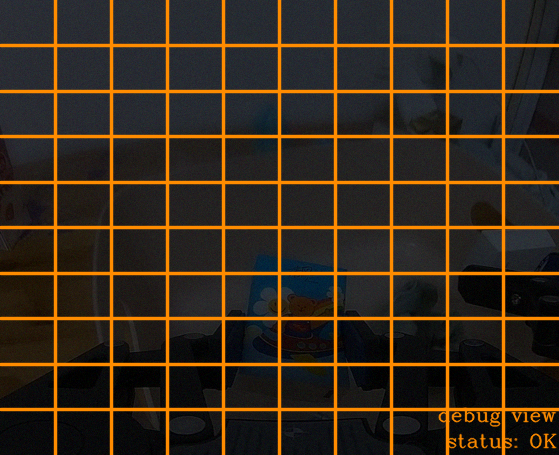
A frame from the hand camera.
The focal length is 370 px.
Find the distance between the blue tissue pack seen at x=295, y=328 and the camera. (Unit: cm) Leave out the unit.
14
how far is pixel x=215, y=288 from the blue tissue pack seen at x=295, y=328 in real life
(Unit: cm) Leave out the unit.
16
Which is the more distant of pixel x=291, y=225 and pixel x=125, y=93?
pixel x=125, y=93
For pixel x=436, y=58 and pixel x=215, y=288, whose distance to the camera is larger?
pixel x=436, y=58
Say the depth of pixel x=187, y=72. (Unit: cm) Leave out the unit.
48
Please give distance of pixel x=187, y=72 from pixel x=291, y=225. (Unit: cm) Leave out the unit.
33
